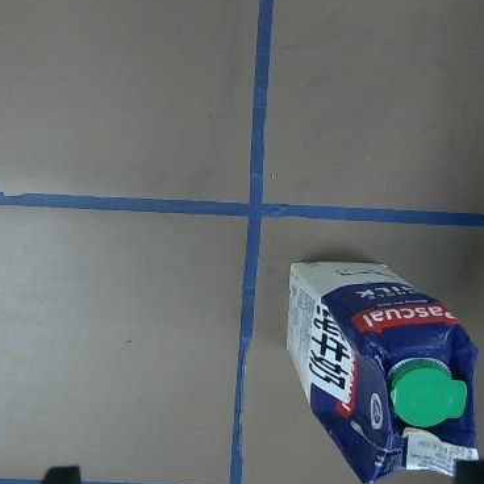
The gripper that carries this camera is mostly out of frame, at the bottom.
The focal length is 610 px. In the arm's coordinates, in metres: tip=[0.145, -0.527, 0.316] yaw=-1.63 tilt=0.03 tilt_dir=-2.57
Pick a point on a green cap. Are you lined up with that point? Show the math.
Green cap: pixel (428, 396)
Spot straight below the gripper: (228, 275)
Offset right in the picture ≈ 0.090 m
Offset up in the picture ≈ -0.030 m
Picture right, in the arm's axes = (cos(yaw), sin(yaw)) = (cos(-1.63), sin(-1.63)) = (-0.059, -0.998)
Picture up, in the arm's axes = (-sin(yaw), cos(yaw)) = (0.998, -0.059)
Move = offset right × picture right + offset up × picture up = 0.090 × (-0.059, -0.998) + (-0.030) × (0.998, -0.059) = (-0.035, -0.088) m
New position = tip + move = (0.145, -0.527) + (-0.035, -0.088) = (0.110, -0.615) m
Length of the move = √((-0.035)² + (-0.088)²) = 0.095 m
Lined up (within 0.02 m)? 0.095 ≥ 0.02, so no
